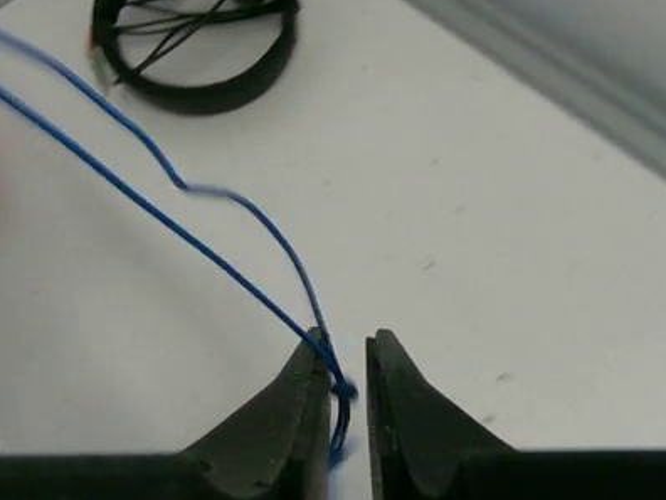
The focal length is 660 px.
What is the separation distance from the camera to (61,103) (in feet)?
1.815

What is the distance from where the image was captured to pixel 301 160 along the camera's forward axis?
0.493 m

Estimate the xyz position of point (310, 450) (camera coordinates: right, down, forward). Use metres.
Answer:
(-0.003, 0.028, 0.092)

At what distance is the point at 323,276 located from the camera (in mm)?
448

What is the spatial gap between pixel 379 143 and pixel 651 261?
0.204m

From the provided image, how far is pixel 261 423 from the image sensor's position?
9.2cm

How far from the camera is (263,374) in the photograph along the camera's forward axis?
0.424 metres

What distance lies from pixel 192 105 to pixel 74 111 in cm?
11.2

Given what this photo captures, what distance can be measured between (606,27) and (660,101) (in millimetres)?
70

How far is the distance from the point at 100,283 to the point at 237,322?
4.24 inches

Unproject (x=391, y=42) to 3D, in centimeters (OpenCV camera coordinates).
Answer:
(4.7, -16.7, 53.1)

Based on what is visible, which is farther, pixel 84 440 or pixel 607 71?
pixel 607 71

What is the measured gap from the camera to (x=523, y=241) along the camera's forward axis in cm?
43.8

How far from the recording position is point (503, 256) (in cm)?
43.5

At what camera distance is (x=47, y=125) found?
1.760ft

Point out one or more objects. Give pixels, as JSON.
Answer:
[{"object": "cable", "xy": [148, 197]}]

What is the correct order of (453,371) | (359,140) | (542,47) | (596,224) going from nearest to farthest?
(453,371)
(596,224)
(359,140)
(542,47)
